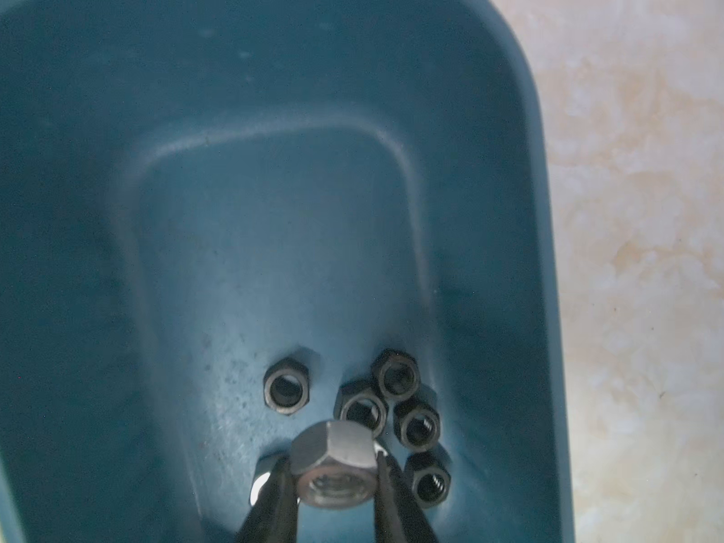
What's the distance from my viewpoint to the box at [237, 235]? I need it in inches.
5.4
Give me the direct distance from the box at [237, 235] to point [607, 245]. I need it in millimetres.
197
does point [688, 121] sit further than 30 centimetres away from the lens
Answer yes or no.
no
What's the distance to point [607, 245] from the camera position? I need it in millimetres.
181
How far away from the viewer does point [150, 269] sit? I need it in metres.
0.131
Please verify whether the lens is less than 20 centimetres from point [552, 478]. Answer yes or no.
yes
